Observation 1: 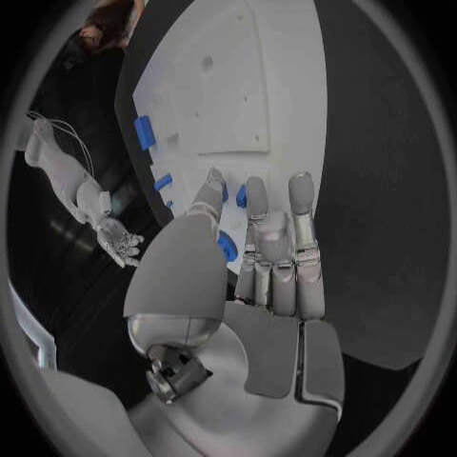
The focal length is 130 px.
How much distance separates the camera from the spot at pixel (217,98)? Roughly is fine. The depth is 106 mm.
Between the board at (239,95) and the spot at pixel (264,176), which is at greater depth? It's the spot at pixel (264,176).
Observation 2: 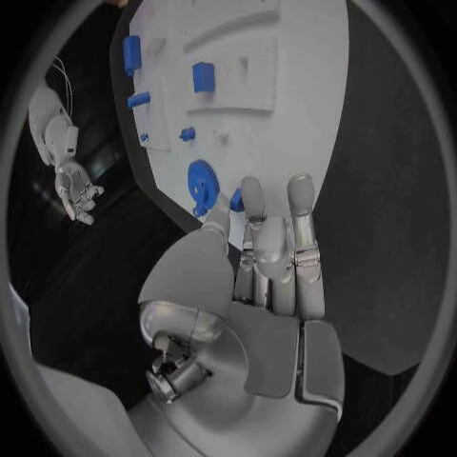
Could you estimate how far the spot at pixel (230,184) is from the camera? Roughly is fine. Roughly 163 mm.
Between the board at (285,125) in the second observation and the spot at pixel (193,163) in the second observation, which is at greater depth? The spot at pixel (193,163) in the second observation is the farther one.
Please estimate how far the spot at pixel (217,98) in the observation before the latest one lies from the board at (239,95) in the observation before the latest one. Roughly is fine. roughly 26 mm
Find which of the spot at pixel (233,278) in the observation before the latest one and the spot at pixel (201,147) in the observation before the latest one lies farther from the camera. It's the spot at pixel (233,278) in the observation before the latest one.
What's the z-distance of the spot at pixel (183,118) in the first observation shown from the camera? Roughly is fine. 154 mm or so.
